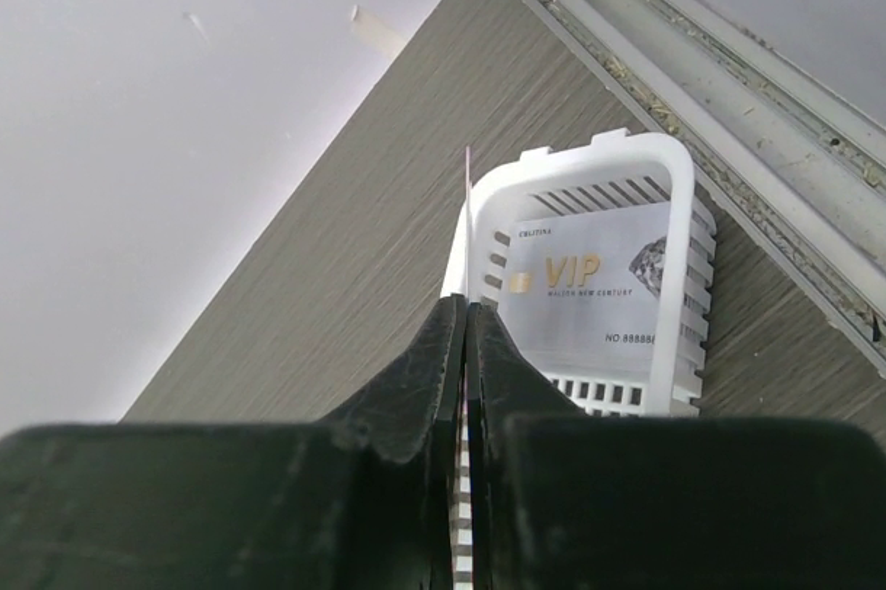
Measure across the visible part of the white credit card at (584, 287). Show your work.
Real size ≈ 5.5 cm
Opposite edges: (581, 214), (588, 354)
Apparent size = sqrt((588 - 581)^2 + (354 - 214)^2) = 140 px
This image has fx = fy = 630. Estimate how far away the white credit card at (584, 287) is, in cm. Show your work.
Depth = focal length * real size / apparent size = 630 * 5.5 / 140 = 24.8 cm
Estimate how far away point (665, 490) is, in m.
0.031
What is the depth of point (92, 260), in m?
0.508
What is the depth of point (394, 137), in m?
0.413
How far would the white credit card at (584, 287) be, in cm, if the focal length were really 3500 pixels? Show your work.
Depth = focal length * real size / apparent size = 3500 * 5.5 / 140 = 137.5 cm
